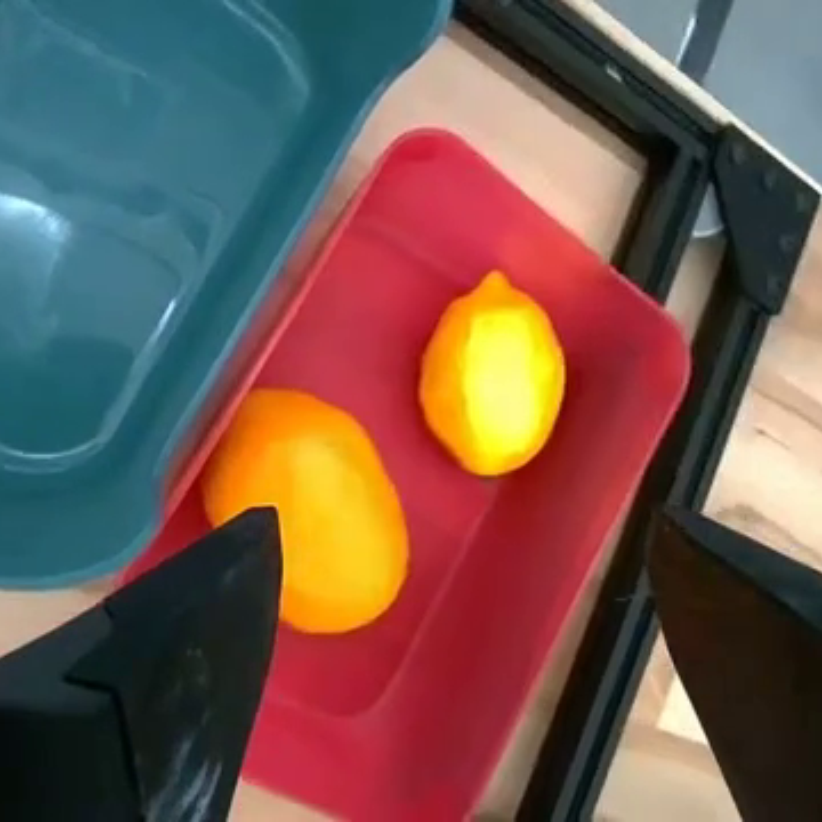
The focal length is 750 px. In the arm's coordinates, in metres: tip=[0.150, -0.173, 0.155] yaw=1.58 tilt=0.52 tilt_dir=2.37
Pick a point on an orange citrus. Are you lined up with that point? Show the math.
Orange citrus: at (309, 508)
Where the gripper would land: (289, 479)
Error right in the image ≈ 0.005 m
Error up in the image ≈ -0.008 m
Image right, in the arm's axes = (cos(yaw), sin(yaw)) = (cos(1.58), sin(1.58)) = (-0.009, 1.000)
Image up, in the arm's axes = (-sin(yaw), cos(yaw)) = (-1.000, -0.009)
Move = error right * image right + error up * image up = 0.005 * (-0.009, 1.000) + (-0.008) * (-1.000, -0.009) = (0.008, 0.005) m
Goal = tip + move = (0.150, -0.173) + (0.008, 0.005) = (0.158, -0.168) m
Length of the move = sqrt(0.008^2 + 0.005^2) = 0.009 m
Lined up (within 0.02 m)? 0.009 < 0.02, so yes
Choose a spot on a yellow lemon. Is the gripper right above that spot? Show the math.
Yellow lemon: at (492, 377)
Where the gripper would land: (289, 479)
Error right in the image ≈ 0.070 m
Error up in the image ≈ 0.031 m
Image right, in the arm's axes = (cos(yaw), sin(yaw)) = (cos(1.58), sin(1.58)) = (-0.009, 1.000)
Image up, in the arm's axes = (-sin(yaw), cos(yaw)) = (-1.000, -0.009)
Move = error right * image right + error up * image up = 0.070 * (-0.009, 1.000) + 0.031 * (-1.000, -0.009) = (-0.032, 0.070) m
Goal = tip + move = (0.150, -0.173) + (-0.032, 0.070) = (0.118, -0.103) m
Length of the move = sqrt((-0.032)^2 + 0.070^2) = 0.077 m
Lined up (within 0.02 m)? 0.077 >= 0.02, so no
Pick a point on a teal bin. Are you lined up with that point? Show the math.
Teal bin: at (3, 229)
Where the gripper would land: (289, 479)
Error right in the image ≈ -0.079 m
Error up in the image ≈ 0.076 m
Image right, in the arm's axes = (cos(yaw), sin(yaw)) = (cos(1.58), sin(1.58)) = (-0.009, 1.000)
Image up, in the arm's axes = (-sin(yaw), cos(yaw)) = (-1.000, -0.009)
Move = error right * image right + error up * image up = -0.079 * (-0.009, 1.000) + 0.076 * (-1.000, -0.009) = (-0.075, -0.080) m
Goal = tip + move = (0.150, -0.173) + (-0.075, -0.080) = (0.075, -0.253) m
Length of the move = sqrt((-0.075)^2 + (-0.080)^2) = 0.110 m
Lined up (within 0.02 m)? 0.110 >= 0.02, so no
